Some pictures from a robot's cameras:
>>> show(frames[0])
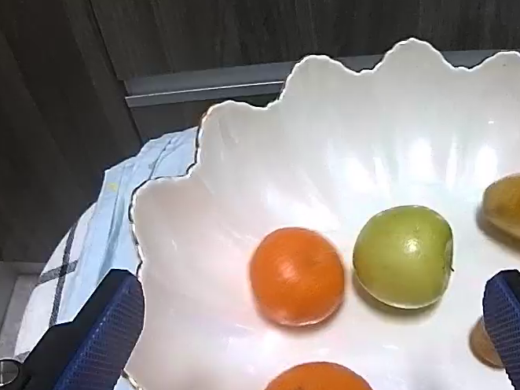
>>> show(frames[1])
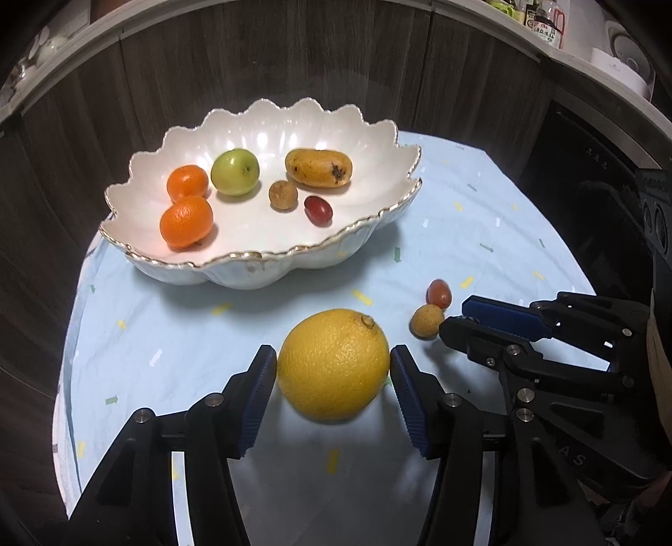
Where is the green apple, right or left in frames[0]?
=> right
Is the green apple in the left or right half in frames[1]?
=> left
